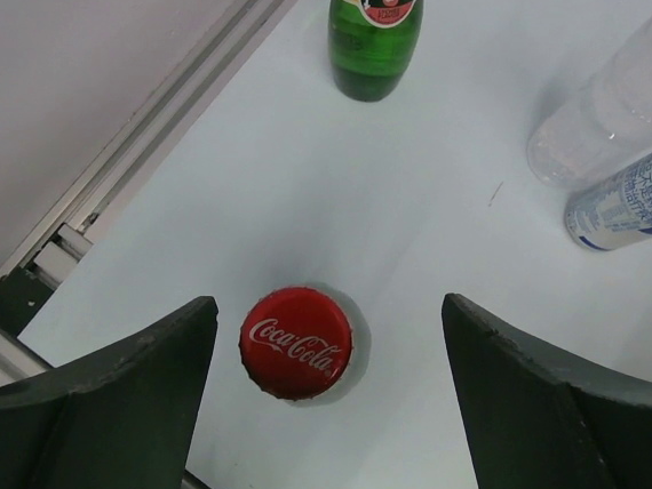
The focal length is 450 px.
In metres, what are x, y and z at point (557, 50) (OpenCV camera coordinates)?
(0.211, -0.177, 0.404)

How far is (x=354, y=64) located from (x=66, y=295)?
28.6 cm

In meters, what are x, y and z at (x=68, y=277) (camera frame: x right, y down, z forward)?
(-0.205, 0.026, 0.356)

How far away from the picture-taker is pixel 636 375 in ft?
1.117

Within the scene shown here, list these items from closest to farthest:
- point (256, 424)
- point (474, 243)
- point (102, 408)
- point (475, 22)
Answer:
point (102, 408)
point (256, 424)
point (474, 243)
point (475, 22)

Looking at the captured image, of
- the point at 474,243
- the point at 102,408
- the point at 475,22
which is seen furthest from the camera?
the point at 475,22

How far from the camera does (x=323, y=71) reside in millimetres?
396

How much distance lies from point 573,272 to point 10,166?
0.453 m

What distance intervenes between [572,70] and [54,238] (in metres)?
0.482

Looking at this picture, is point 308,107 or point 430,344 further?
point 308,107

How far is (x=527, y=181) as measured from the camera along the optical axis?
14.77 inches

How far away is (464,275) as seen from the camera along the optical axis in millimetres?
357

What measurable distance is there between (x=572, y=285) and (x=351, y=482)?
0.762ft

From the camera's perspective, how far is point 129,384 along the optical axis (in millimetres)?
88

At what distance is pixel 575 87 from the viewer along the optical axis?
396 mm

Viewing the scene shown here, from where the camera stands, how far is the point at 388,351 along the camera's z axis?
0.344 m

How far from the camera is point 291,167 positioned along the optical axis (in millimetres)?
376

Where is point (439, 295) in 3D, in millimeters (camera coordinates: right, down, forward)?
(91, 41, 353)

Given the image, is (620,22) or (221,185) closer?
(221,185)

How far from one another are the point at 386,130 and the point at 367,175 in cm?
4.4

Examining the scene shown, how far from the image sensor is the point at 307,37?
40.4 cm

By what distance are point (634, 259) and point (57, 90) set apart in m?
0.477

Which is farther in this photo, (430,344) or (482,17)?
(482,17)
